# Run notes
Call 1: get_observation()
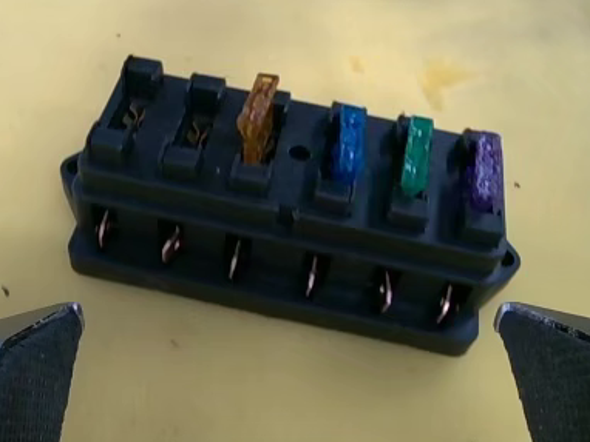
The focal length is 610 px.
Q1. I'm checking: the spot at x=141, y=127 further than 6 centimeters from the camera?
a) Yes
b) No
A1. a

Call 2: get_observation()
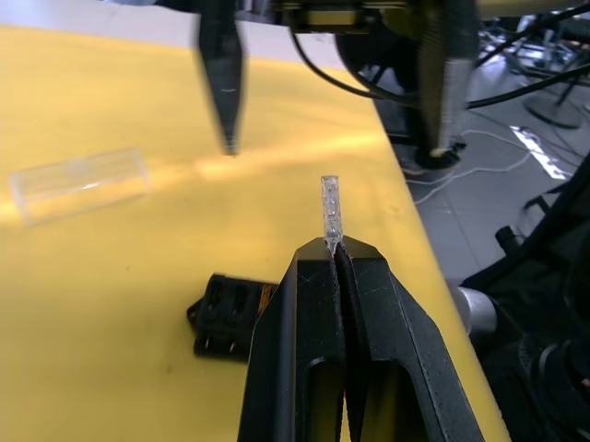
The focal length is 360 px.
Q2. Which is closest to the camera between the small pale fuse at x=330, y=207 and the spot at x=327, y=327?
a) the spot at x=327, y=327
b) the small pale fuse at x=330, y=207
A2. a

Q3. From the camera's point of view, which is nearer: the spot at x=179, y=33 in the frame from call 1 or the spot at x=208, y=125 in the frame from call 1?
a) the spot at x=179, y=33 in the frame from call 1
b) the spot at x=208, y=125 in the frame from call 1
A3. b

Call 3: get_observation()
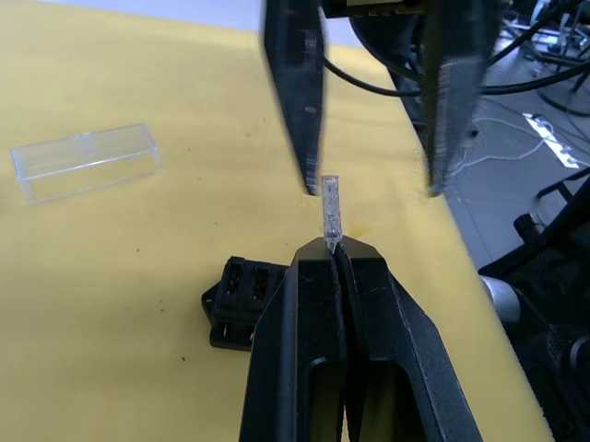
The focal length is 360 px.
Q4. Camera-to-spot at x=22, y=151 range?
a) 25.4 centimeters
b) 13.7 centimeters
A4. a

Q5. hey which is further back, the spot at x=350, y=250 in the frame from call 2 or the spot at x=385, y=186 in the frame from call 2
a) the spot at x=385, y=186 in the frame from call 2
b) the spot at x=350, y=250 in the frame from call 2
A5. a

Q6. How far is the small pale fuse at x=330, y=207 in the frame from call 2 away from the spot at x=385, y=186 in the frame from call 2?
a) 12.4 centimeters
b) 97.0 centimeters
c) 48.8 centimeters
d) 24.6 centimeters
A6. d

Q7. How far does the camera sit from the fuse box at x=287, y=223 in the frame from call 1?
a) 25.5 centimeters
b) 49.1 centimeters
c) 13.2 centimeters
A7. c

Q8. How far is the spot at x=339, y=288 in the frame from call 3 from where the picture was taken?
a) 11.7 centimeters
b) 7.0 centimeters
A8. b

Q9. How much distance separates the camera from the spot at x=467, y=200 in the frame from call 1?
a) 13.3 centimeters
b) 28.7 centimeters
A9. a

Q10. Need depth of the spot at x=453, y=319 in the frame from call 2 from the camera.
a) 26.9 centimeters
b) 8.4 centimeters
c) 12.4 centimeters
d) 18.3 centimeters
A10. a

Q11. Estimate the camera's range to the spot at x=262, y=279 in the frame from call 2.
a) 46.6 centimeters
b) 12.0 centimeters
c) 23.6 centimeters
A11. c

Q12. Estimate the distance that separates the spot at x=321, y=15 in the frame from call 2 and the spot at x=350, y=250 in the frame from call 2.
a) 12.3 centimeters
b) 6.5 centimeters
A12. a

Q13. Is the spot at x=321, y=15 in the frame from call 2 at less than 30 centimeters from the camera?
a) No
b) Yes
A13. b

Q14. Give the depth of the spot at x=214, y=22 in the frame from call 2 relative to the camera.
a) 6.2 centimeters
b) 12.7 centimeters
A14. b

